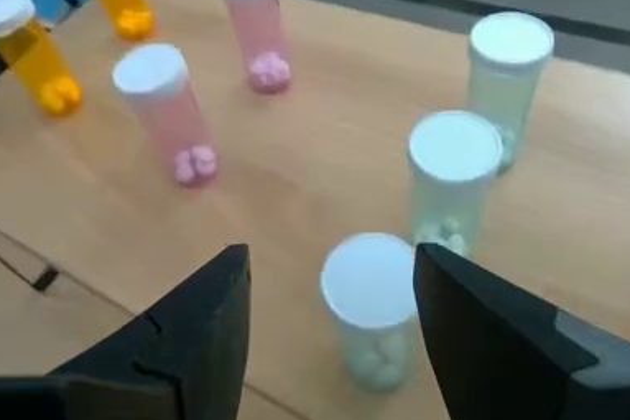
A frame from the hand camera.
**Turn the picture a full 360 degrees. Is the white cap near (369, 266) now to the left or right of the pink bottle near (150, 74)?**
Right.

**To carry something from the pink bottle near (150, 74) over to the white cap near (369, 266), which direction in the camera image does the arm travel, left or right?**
Right.

